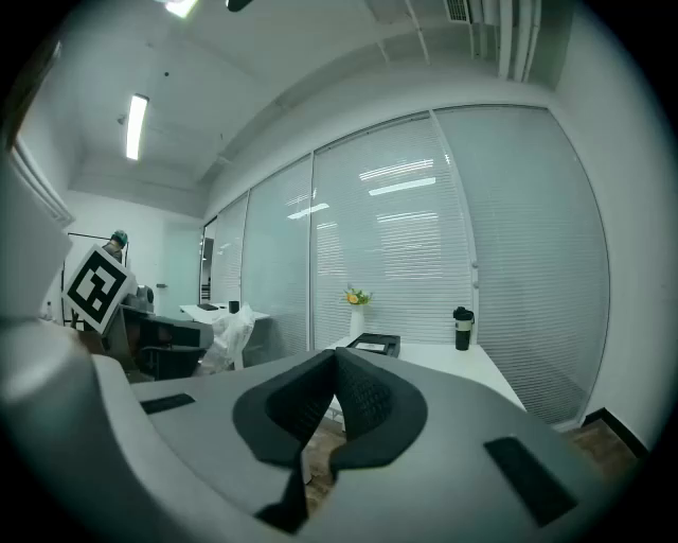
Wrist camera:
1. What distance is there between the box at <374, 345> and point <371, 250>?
I get 22.7 in.
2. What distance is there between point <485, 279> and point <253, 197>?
I get 93.9 in.
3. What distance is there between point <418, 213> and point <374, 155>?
I get 23.4 in.
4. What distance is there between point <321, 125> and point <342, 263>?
I get 59.6 in.
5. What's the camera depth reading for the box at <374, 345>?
25.7 in.
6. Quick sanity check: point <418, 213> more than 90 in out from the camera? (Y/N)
N.
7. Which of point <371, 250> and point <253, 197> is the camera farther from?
Point <253, 197>, by depth.
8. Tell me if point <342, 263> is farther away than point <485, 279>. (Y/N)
Y.
